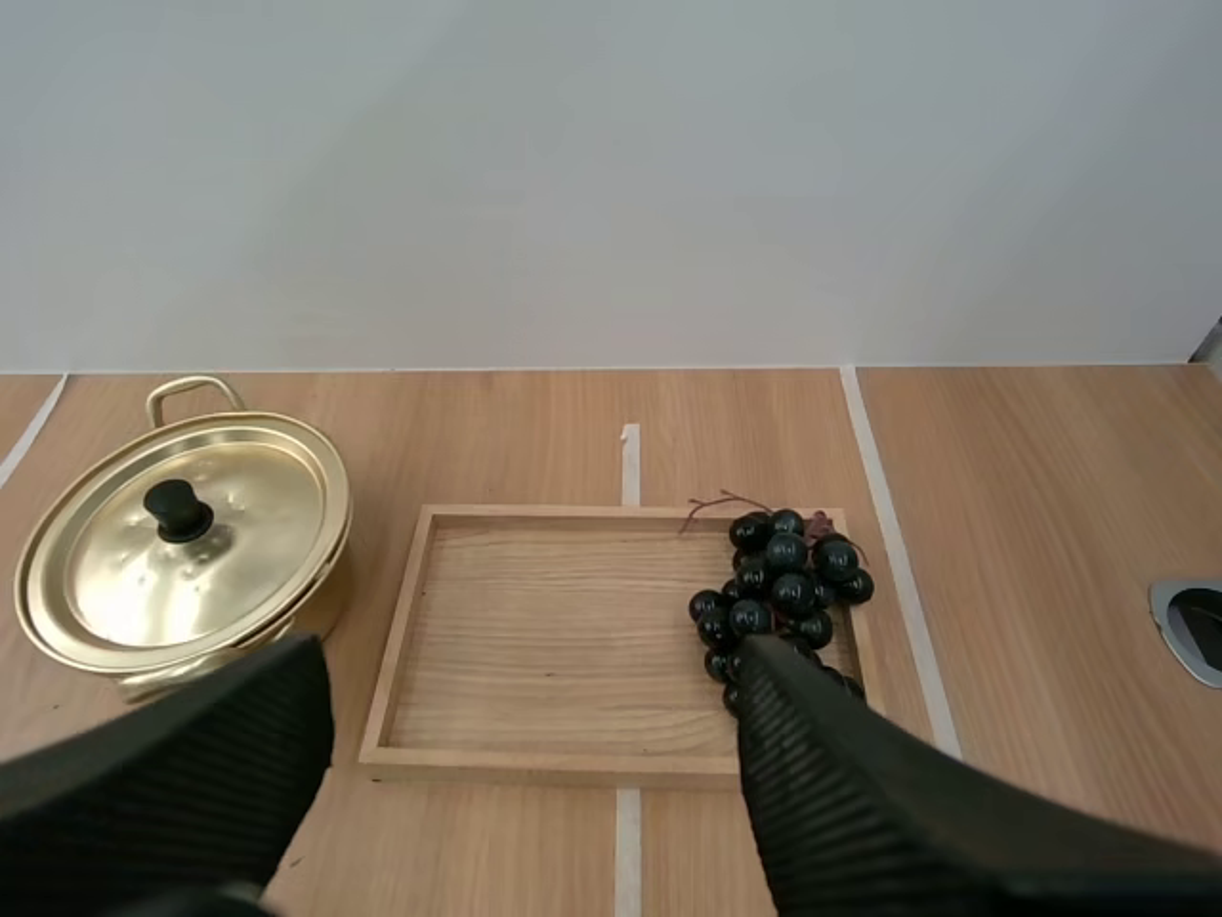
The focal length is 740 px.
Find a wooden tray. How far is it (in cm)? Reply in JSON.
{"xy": [545, 658], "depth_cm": 41.3}
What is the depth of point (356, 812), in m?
0.371
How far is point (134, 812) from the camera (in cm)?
7.1
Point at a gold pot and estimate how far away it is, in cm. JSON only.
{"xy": [193, 549], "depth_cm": 38.5}
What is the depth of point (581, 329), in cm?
54.9
